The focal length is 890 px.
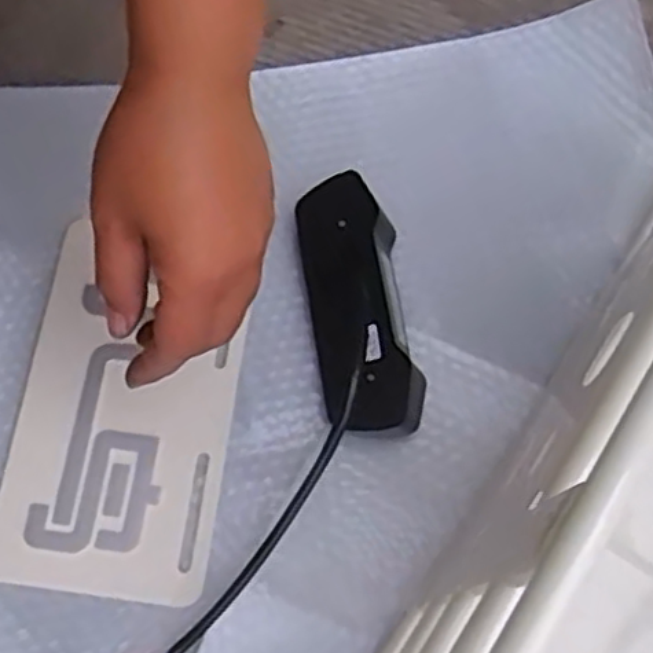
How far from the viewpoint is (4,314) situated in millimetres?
515

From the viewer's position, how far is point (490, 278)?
553 mm

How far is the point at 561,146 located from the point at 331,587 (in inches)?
12.47

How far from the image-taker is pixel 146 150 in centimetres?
34.9

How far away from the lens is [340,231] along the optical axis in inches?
20.91

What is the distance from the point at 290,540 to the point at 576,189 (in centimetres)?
28.8

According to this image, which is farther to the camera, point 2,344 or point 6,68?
point 6,68

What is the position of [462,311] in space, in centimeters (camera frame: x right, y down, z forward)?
(8.2, -0.9, 54.3)

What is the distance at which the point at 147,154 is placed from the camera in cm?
34.9

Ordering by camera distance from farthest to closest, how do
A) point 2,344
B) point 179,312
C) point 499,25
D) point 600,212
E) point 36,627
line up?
point 499,25, point 600,212, point 2,344, point 36,627, point 179,312

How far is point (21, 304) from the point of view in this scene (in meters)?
0.521

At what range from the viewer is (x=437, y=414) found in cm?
51.6

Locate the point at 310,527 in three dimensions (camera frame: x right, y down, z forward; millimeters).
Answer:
(-9, 109, 482)

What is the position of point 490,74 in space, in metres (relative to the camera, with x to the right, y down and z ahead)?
(0.109, -0.168, 0.602)

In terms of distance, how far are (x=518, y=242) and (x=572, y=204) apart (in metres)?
0.047

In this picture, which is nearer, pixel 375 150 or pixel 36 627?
pixel 36 627

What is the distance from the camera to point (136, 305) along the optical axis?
385mm

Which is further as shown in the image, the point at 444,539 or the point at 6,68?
the point at 6,68

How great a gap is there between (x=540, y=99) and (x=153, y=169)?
334 mm

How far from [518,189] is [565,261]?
0.191 ft

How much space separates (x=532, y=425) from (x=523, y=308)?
75 millimetres

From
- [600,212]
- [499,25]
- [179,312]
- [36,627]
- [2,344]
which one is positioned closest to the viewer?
[179,312]

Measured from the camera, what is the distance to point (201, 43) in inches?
13.27
